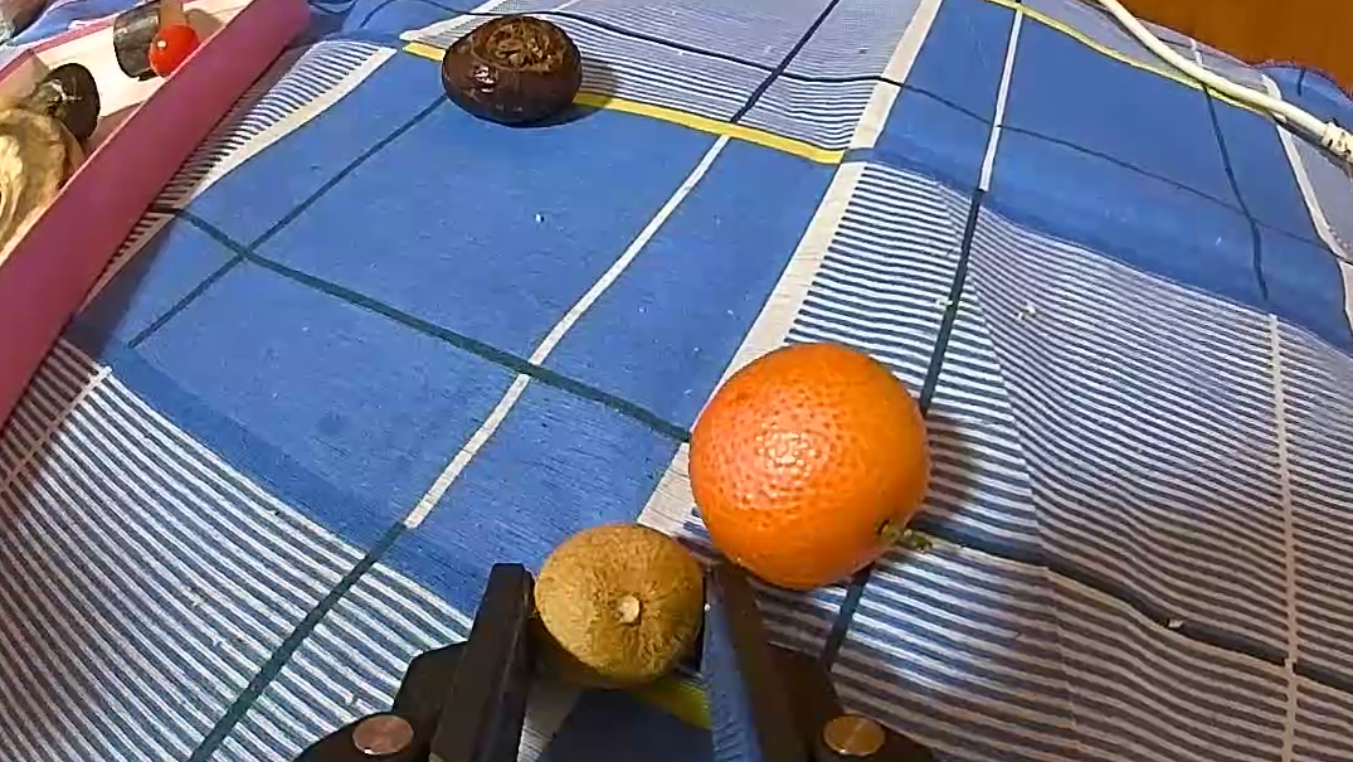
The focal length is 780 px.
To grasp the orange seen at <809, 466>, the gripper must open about 3.6 cm.
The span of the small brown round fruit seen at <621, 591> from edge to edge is 2.4 cm.
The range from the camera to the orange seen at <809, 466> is 10.4 cm.
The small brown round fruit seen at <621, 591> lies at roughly 10.7 cm from the camera.
